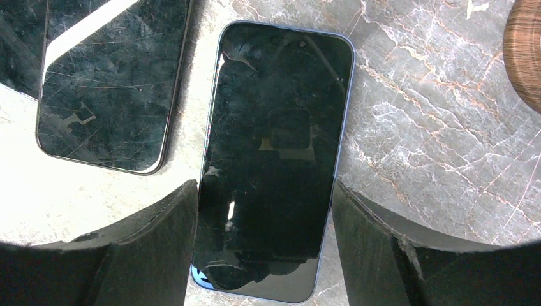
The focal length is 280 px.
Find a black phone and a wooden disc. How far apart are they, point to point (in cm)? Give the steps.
Black phone: pixel (284, 66), depth ≈ 13.9 cm
Wooden disc: pixel (523, 28), depth ≈ 14.5 cm
Difference in the image plane ≈ 12.8 cm
Depth difference = 14.5 - 13.9 = 0.6 cm
Straight-line distance = sqrt(difference in the image plane^2 + depth difference^2) = sqrt(12.8^2 + 0.6^2) = 12.8 cm
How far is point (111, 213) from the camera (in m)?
0.172
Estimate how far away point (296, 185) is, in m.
0.147
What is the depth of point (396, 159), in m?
0.163
